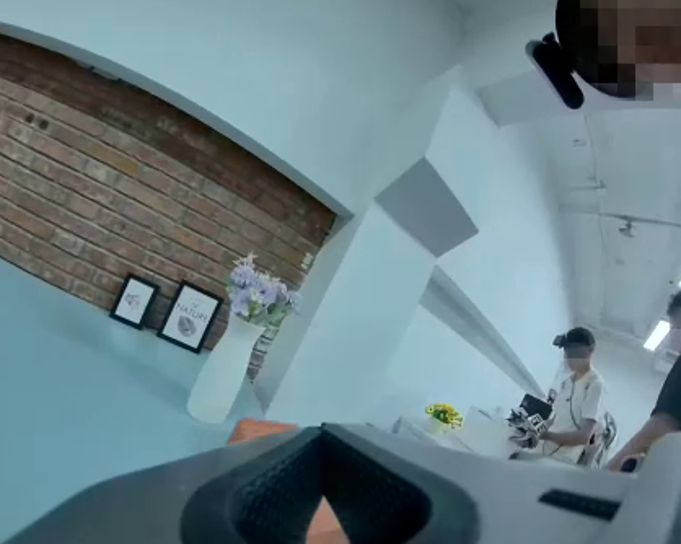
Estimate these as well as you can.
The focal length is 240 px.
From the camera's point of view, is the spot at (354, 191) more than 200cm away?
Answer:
No
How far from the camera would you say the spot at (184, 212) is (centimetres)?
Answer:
69.7cm
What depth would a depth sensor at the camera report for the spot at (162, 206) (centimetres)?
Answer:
65.7cm
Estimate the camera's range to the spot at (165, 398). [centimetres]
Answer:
40.8cm
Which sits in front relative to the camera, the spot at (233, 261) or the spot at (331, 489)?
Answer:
The spot at (331, 489)
